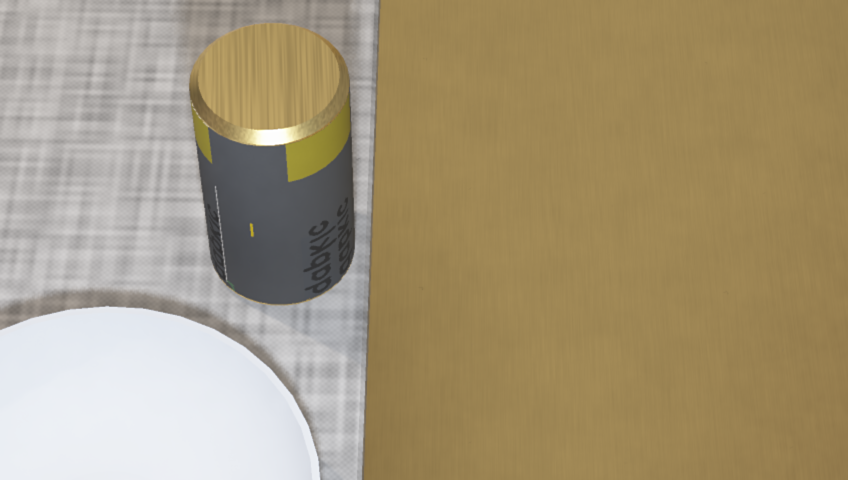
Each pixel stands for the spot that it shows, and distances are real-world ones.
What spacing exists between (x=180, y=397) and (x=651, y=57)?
127.6 centimetres

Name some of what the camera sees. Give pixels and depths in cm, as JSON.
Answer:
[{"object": "can", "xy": [275, 161], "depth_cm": 83.9}]

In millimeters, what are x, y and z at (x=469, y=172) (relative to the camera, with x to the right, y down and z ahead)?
(44, -65, 1992)

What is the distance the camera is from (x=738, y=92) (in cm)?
205.5

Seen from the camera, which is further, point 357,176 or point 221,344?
point 357,176

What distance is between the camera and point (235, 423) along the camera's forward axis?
86.5cm

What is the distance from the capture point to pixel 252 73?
84.7 cm

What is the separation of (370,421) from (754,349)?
0.356 meters

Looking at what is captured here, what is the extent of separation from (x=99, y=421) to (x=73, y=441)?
0.54 inches

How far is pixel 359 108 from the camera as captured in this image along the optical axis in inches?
39.18

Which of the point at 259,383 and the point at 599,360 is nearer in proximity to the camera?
the point at 259,383

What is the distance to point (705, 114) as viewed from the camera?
203.7 cm

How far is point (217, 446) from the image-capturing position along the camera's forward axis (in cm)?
86.8

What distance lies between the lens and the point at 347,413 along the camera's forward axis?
0.893m

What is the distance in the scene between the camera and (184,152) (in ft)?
3.210

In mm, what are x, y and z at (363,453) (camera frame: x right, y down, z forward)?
(-26, 93, 896)

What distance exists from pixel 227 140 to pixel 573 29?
4.271ft
